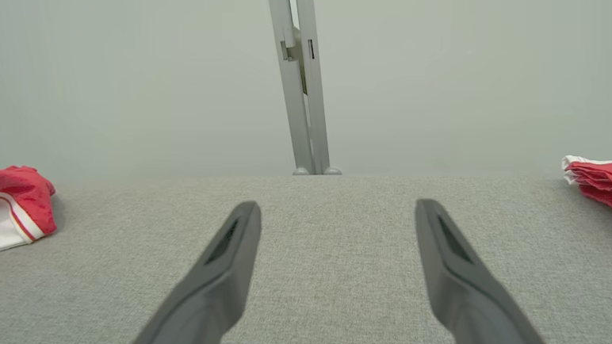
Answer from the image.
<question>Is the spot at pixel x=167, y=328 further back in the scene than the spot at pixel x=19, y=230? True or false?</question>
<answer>false</answer>
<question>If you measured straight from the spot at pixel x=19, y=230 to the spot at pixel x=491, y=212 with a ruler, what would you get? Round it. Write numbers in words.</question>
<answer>forty-nine centimetres</answer>
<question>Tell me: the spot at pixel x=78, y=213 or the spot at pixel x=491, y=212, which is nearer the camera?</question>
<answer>the spot at pixel x=491, y=212</answer>
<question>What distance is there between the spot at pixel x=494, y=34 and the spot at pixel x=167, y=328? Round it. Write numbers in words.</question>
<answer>seventy-five centimetres</answer>
